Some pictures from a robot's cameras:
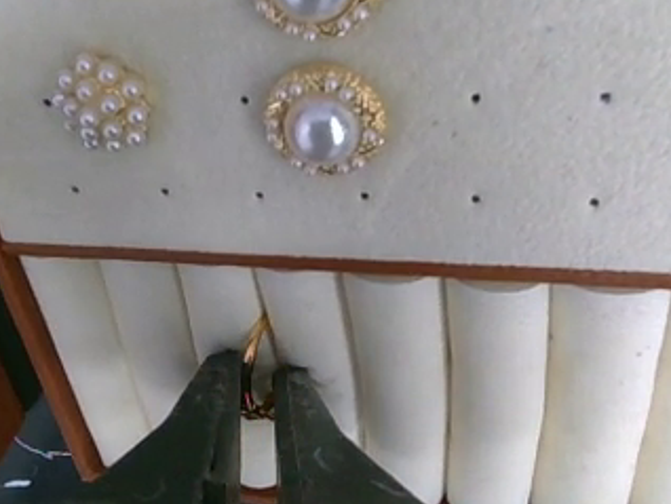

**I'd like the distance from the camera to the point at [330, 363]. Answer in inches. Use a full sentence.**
Judging by eye, the point at [330, 363] is 5.4 in from the camera.

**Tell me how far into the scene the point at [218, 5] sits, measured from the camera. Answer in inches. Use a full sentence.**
Judging by eye, the point at [218, 5] is 3.9 in from the camera.

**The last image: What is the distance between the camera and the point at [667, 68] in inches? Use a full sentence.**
The camera sees the point at [667, 68] at a depth of 3.7 in.

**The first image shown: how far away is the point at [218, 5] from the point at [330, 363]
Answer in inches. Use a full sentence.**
Between the point at [330, 363] and the point at [218, 5], the distance is 2.5 in.

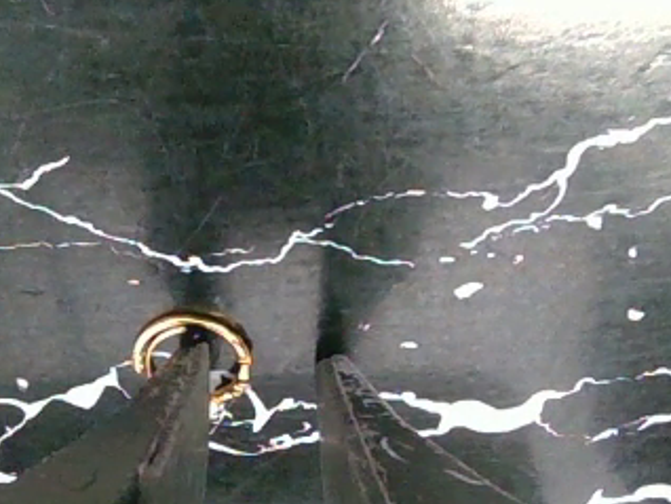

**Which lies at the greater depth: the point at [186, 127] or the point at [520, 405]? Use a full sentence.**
Given the point at [186, 127] and the point at [520, 405], the farther one from the lens is the point at [520, 405].

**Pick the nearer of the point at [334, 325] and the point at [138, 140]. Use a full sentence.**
Of the point at [334, 325] and the point at [138, 140], the one in front from the camera's view is the point at [138, 140].

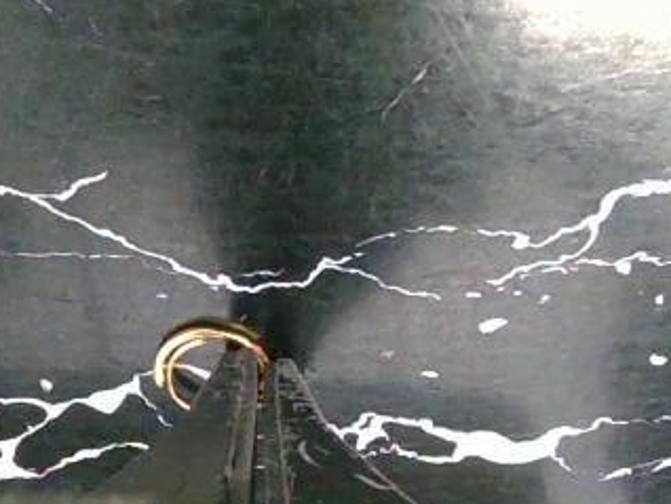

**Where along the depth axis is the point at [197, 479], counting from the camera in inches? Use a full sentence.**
Along the camera's viewing axis, the point at [197, 479] is 3.3 in out.

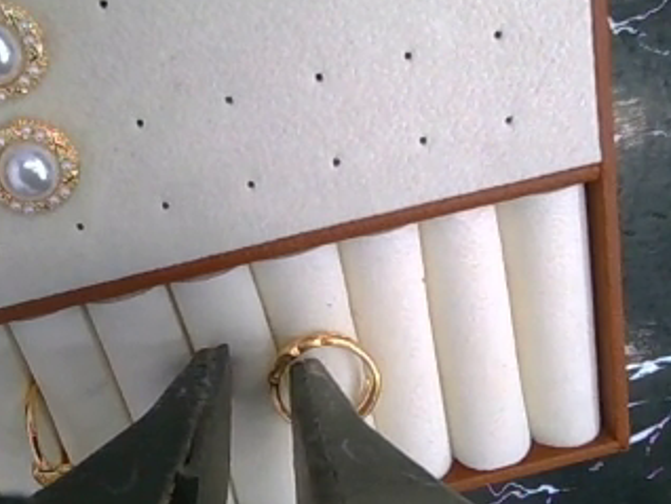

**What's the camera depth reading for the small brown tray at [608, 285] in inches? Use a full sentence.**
The small brown tray at [608, 285] is at a depth of 6.1 in.

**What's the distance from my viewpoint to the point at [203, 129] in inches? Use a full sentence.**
Looking through the camera, the point at [203, 129] is about 5.1 in away.

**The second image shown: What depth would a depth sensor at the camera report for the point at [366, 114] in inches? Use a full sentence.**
Judging by eye, the point at [366, 114] is 4.8 in from the camera.

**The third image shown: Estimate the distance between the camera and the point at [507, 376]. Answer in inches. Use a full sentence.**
The distance between the lens and the point at [507, 376] is 5.9 in.

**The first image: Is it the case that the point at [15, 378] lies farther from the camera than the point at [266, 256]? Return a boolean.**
True

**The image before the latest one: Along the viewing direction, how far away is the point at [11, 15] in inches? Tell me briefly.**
The point at [11, 15] sits 4.4 in from the camera.

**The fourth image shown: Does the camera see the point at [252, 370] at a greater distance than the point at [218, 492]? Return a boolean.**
True

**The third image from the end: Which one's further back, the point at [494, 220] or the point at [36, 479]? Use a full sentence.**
Seen from the camera, of the point at [494, 220] and the point at [36, 479] the further one is the point at [494, 220].

